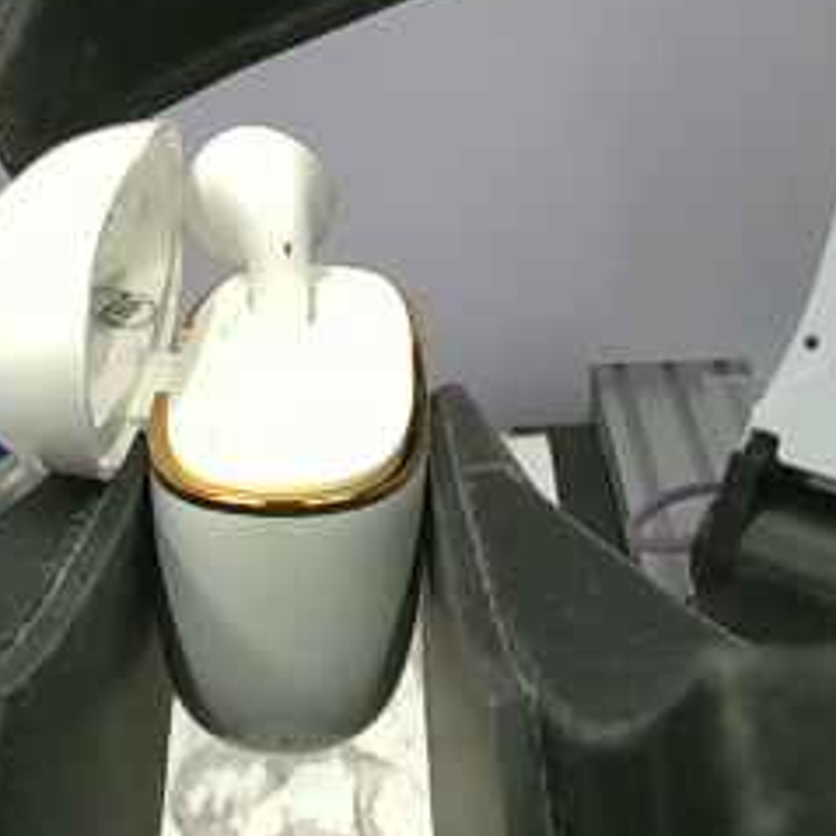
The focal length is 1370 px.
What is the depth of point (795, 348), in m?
0.472
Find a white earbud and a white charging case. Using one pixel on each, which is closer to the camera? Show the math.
White earbud: pixel (260, 204), depth: about 13.7 cm
White charging case: pixel (285, 431), depth: about 10.8 cm
Comparison: 10.8 < 13.7
Answer: white charging case
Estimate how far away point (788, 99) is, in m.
0.728
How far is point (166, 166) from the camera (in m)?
0.133
